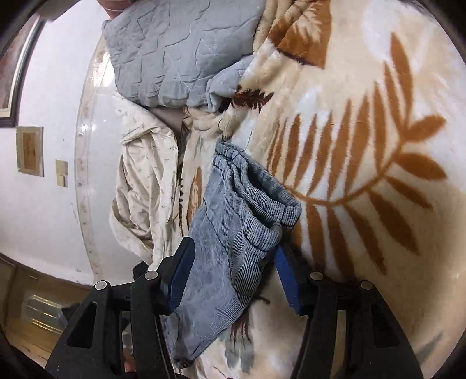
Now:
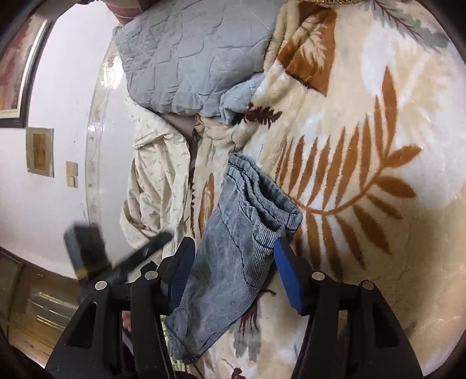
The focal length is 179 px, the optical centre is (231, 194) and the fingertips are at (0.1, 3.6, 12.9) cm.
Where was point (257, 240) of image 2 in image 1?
[249, 239]
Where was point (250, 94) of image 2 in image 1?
[237, 76]
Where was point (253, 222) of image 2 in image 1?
[243, 218]
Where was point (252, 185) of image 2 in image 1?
[239, 173]
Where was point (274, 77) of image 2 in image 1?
[264, 56]
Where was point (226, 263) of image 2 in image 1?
[213, 265]
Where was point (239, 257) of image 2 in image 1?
[226, 259]
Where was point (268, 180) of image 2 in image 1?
[259, 168]
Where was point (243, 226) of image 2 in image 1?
[229, 222]
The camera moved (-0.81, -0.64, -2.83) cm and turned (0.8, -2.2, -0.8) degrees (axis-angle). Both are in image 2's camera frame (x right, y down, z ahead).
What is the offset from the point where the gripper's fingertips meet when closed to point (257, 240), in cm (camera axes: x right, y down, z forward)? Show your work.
In image 1: (249, 239)
Lens distortion: small
With the camera's turn undone = (249, 239) rotated by (-0.8, 2.2, 0.8) degrees = (255, 242)
Shift in x = 255 − 257 = -2 px, too small to triangulate
Depth ≈ 14.6 cm
Right of the camera = (x − centre x) × depth / focal length = (257 − 231) × 14.6 / 179 = 2.1 cm
Down from the camera = (y − centre y) × depth / focal length = (240 − 194) × 14.6 / 179 = 3.8 cm
Offset = (right, down, depth) − fingertips = (2.1, 3.8, 14.6) − (0.1, 3.6, 12.9) = (2.0, 0.2, 1.7) cm
Would closing now pinch that exact spot? no
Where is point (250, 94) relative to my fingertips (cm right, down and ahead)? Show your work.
In image 1: (237, 76)
Lens distortion: too large to triangulate
Depth ≈ 21.4 cm
Right of the camera ≈ 2.5 cm
Down from the camera ≈ -13.5 cm
Offset = (right, down, depth) − fingertips = (2.5, -13.5, 21.4) − (0.1, 3.6, 12.9) = (2.4, -17.1, 8.5) cm
Would closing now pinch that exact spot? no
